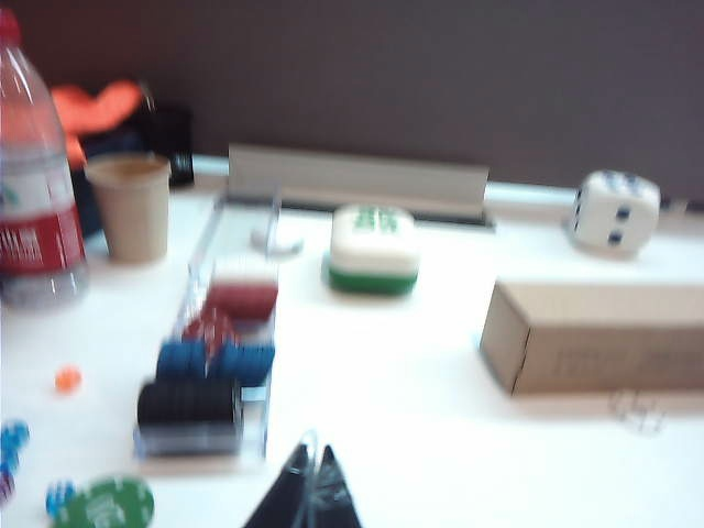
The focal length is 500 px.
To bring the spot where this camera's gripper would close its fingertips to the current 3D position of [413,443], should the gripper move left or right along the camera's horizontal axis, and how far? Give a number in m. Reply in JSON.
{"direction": "right", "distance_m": 0.043}

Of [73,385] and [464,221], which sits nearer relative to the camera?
[73,385]

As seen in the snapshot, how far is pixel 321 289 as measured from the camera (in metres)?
0.486

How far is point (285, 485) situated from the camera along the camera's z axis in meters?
0.084

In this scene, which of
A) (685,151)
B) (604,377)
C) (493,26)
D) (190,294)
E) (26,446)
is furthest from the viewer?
(685,151)

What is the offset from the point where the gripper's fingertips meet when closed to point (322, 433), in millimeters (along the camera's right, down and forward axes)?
(-16, 72, 230)

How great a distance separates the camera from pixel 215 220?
600 mm

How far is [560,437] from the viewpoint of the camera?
1.118 ft

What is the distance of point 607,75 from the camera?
0.683 meters

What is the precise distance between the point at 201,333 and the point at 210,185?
0.389 metres

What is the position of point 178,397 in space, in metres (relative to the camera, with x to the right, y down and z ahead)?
(-0.105, 0.076, 0.289)

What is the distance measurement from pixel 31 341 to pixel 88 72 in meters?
0.464

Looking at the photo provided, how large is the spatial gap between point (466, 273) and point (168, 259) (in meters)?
0.314

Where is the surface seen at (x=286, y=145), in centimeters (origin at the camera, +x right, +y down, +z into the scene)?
(-11.1, -17.7, 73.9)

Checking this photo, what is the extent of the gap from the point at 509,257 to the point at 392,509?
37.4 cm

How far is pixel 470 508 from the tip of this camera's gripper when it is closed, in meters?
0.227

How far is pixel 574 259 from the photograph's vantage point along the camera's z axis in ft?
1.969

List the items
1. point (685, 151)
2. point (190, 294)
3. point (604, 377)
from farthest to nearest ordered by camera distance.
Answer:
point (685, 151) → point (190, 294) → point (604, 377)

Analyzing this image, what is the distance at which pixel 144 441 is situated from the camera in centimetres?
28.4

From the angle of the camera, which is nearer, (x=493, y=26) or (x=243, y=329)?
(x=243, y=329)

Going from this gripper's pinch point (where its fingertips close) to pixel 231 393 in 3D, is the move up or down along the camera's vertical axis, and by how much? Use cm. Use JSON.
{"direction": "down", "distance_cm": 3.7}

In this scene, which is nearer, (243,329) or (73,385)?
(73,385)

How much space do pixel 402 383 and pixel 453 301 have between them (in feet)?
0.451

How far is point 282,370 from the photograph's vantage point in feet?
1.237

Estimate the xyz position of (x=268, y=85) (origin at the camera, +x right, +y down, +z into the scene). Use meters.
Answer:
(-0.128, -0.251, 0.696)

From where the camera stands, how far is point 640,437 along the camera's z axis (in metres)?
0.347

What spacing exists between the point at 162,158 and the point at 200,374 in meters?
0.440
